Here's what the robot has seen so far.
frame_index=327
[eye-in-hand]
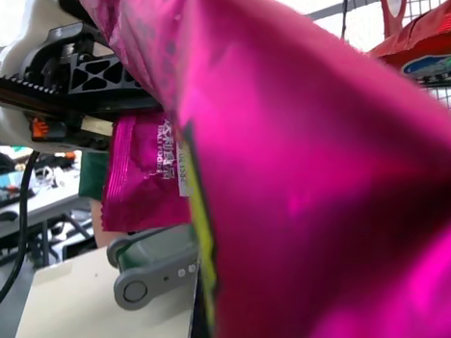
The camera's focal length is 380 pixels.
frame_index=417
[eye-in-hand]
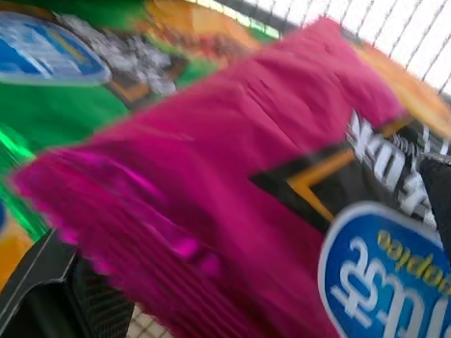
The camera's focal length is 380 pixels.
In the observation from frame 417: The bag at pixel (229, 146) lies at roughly 3.6 in from the camera.
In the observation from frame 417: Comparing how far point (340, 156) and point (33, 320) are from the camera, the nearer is point (33, 320).
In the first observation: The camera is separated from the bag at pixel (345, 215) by 2.7 in.
